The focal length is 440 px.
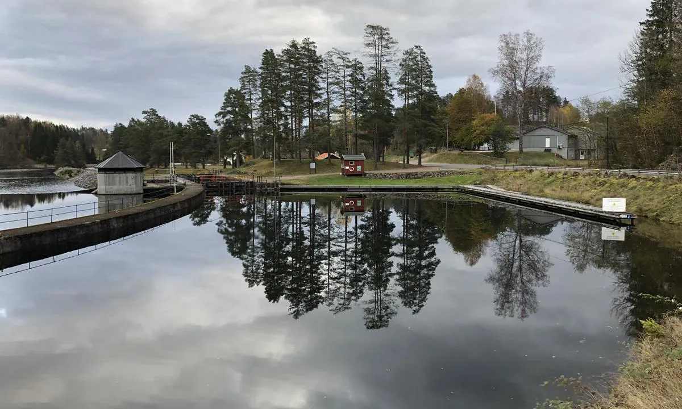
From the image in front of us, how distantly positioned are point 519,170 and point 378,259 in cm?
3770

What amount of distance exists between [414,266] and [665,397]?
1199cm

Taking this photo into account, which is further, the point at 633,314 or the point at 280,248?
the point at 280,248

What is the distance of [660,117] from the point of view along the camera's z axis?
37.5 m

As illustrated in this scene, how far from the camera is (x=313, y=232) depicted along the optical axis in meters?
26.4

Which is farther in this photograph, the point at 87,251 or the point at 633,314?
the point at 87,251

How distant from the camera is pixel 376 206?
38750 millimetres

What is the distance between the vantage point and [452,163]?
72562 mm

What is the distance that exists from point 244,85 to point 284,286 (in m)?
68.0

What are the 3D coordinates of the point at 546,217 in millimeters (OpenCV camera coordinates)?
(14557, 906, 30984)

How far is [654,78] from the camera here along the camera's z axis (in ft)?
142

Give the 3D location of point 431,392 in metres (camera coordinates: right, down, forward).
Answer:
(1.73, 3.60, 8.37)

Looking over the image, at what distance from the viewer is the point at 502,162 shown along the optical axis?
68312mm

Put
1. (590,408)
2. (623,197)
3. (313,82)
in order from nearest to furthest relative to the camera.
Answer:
1. (590,408)
2. (623,197)
3. (313,82)

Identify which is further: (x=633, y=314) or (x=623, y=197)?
(x=623, y=197)

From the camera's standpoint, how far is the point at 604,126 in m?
55.0

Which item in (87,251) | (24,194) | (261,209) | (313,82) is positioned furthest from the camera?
(313,82)

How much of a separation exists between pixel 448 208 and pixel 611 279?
70.0ft

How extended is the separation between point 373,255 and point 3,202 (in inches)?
1593

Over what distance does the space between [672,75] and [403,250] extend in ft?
123

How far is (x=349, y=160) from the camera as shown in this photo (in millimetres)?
57875

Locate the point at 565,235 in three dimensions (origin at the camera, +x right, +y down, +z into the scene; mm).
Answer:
(12537, 1728, 24391)

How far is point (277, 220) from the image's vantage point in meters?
31.1
